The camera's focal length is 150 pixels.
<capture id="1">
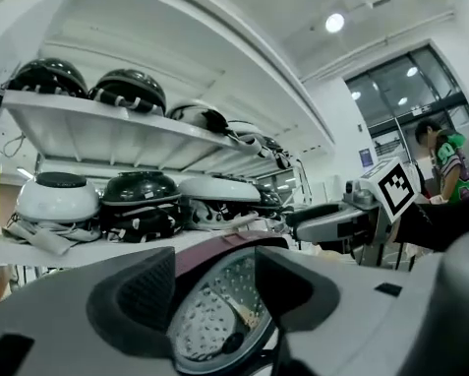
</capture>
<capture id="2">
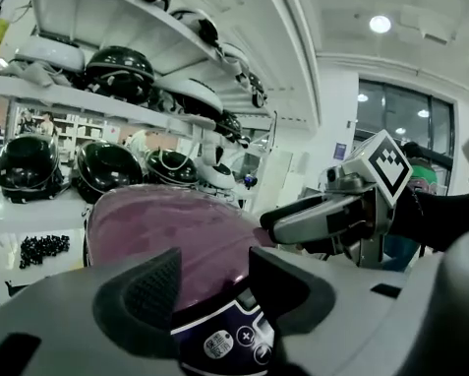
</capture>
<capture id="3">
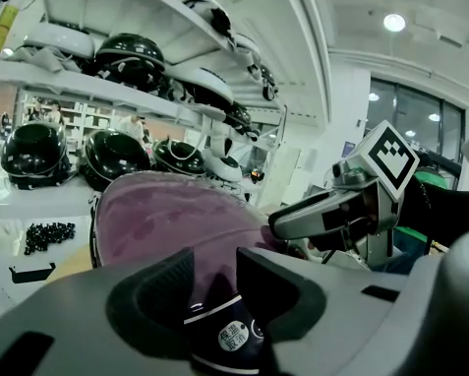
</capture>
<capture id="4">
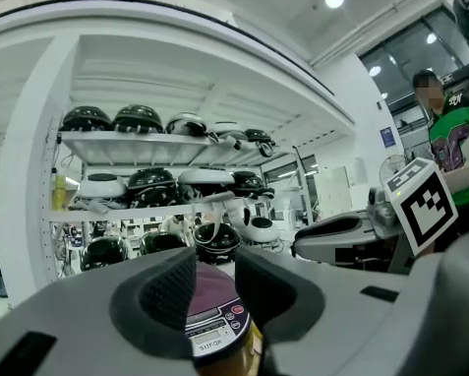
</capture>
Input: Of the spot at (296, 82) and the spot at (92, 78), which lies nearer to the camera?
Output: the spot at (92, 78)
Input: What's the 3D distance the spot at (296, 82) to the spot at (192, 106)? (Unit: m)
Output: about 1.52 meters
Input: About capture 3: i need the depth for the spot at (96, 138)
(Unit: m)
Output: about 0.49 meters
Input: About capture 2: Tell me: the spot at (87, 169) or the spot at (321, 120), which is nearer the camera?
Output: the spot at (87, 169)
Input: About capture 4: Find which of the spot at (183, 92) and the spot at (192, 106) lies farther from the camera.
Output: the spot at (192, 106)
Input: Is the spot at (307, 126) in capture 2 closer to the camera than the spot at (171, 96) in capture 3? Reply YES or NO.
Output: NO
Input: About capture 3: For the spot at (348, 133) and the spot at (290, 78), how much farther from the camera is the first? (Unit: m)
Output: about 1.15 meters
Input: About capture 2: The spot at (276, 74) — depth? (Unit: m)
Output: about 2.10 meters
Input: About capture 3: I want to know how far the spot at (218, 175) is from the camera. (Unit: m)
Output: about 1.05 meters
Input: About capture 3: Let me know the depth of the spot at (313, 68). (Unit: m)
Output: about 1.47 meters
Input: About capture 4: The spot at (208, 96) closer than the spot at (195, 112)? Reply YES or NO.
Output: YES
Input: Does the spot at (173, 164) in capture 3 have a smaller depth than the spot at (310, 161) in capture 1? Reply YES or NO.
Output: YES
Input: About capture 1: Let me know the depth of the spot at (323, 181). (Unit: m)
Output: about 3.86 meters
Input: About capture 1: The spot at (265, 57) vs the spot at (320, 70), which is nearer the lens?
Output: the spot at (265, 57)
